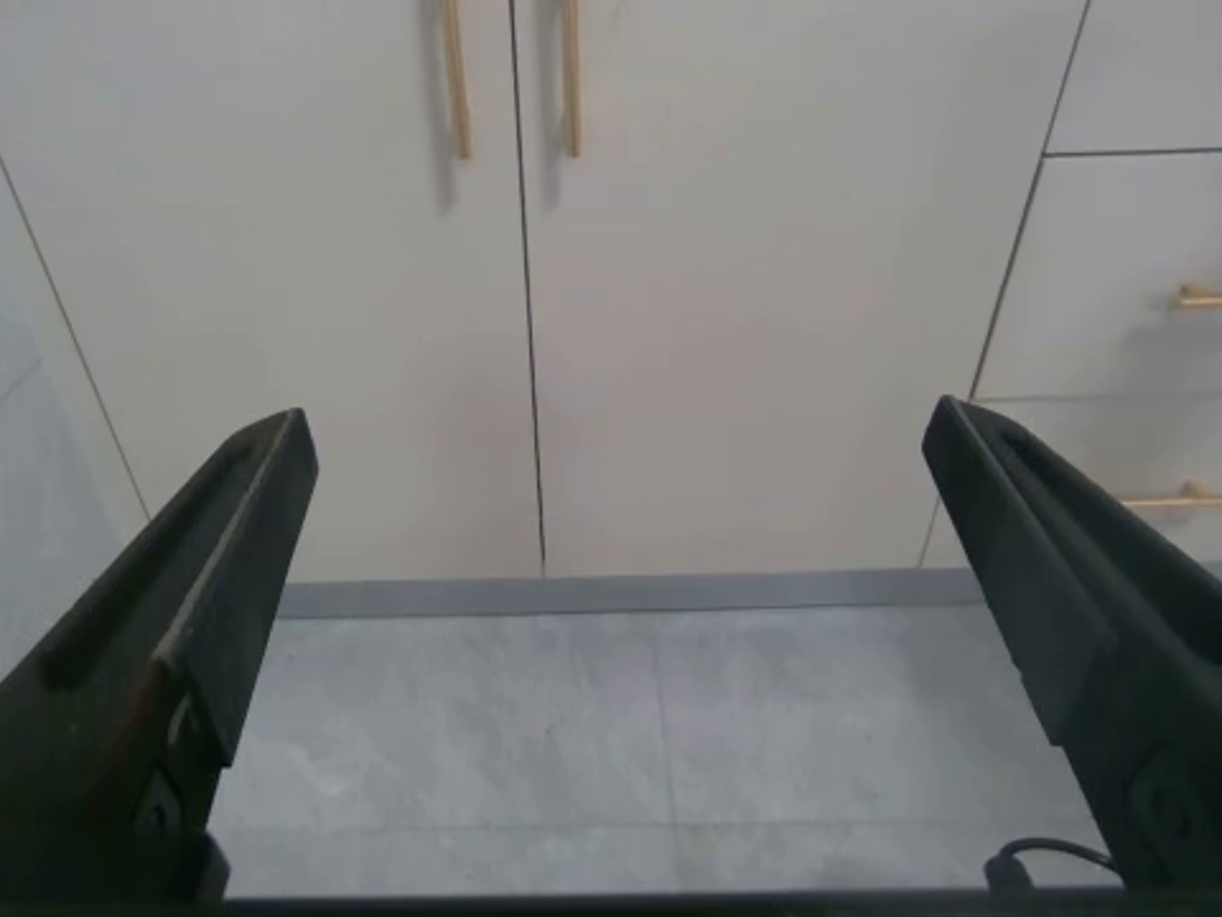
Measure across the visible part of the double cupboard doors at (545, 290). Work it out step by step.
True span ≈ 80.7 cm
Edges: (59, 290), (996, 290)
Span in the image = 996 − 59 = 937 px
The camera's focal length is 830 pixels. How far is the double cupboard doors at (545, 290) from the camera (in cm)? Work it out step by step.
Distance from the camera = focal length × true span / span in the image = 830 × 80.7 / 937 = 71.5 cm
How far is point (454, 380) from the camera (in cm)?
76.6
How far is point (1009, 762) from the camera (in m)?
0.854
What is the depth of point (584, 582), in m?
0.995
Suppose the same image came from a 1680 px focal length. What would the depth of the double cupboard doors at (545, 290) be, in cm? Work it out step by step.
Distance from the camera = focal length × true span / span in the image = 1680 × 80.7 / 937 = 144.7 cm
